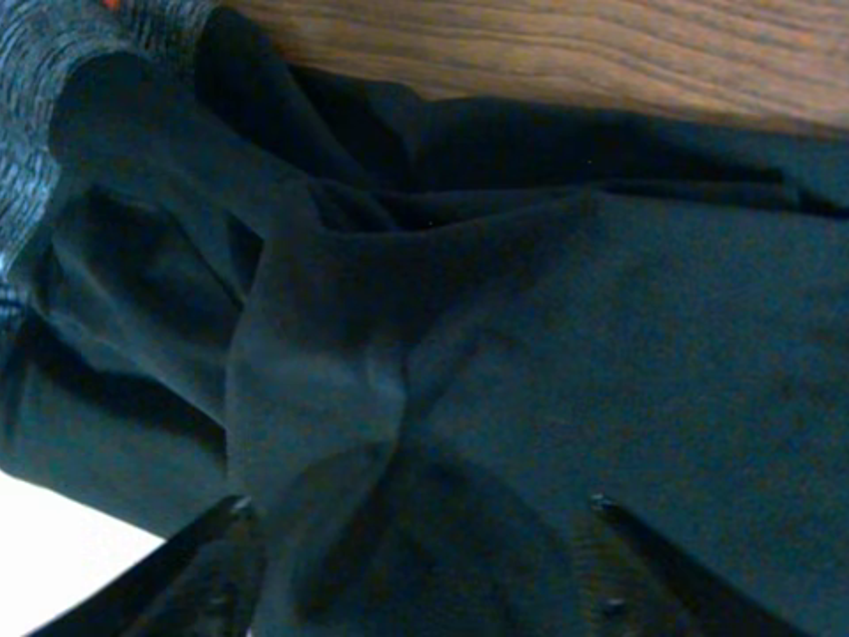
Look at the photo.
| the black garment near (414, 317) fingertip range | 7.8 centimeters. |
